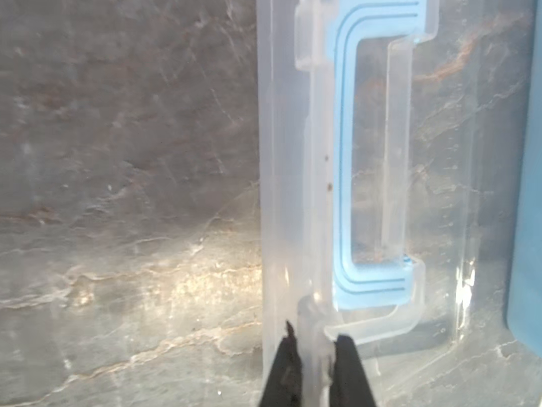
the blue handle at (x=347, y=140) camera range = 160mm
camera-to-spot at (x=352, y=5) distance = 144mm
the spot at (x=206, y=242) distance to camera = 157mm
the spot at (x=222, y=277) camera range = 163mm
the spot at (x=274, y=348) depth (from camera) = 173mm
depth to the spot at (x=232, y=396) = 180mm
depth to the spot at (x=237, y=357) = 175mm
